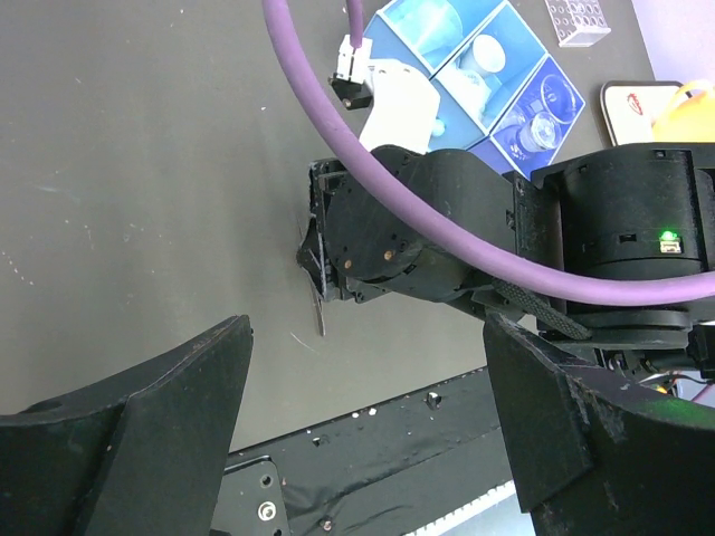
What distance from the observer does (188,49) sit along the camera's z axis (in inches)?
14.84

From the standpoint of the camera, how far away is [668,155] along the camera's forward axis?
17.0 centimetres

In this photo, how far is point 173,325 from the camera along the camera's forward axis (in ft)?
1.089

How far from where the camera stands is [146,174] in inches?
13.51

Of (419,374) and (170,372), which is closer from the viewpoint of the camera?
(170,372)

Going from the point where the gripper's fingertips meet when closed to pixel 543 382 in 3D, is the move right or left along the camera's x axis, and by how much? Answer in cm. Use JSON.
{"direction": "right", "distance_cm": 3.9}

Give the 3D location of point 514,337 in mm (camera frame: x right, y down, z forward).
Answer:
(41, 19, 118)

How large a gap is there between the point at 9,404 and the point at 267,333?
0.574 ft

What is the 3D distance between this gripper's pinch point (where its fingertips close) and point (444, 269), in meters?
0.046

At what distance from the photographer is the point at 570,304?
0.611 feet

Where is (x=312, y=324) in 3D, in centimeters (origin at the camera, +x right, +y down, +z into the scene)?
(-4.5, 4.9, 38.3)

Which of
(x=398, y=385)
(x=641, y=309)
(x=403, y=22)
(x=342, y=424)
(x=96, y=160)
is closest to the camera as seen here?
(x=641, y=309)

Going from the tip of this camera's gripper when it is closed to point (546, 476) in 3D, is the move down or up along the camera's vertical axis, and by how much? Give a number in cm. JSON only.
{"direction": "down", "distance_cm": 2.7}

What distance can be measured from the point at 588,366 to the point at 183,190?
1.101 feet

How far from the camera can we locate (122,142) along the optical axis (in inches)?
13.36

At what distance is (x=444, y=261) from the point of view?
17.3 cm

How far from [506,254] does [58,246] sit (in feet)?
1.037

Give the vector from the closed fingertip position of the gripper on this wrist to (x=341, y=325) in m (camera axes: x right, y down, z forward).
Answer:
(-0.021, 0.032, 0.245)

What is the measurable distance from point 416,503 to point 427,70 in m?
0.392

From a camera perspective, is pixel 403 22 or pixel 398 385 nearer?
pixel 398 385

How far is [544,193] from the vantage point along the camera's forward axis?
0.206 meters

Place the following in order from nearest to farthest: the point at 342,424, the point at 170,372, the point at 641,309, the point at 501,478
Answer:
the point at 170,372, the point at 641,309, the point at 342,424, the point at 501,478

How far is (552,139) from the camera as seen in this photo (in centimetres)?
43.0

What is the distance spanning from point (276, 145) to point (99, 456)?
1.189 feet

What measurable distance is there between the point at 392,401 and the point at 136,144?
0.309 m

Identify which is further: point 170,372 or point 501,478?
point 501,478

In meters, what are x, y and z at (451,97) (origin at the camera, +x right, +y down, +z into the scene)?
(0.083, -0.159, 0.405)
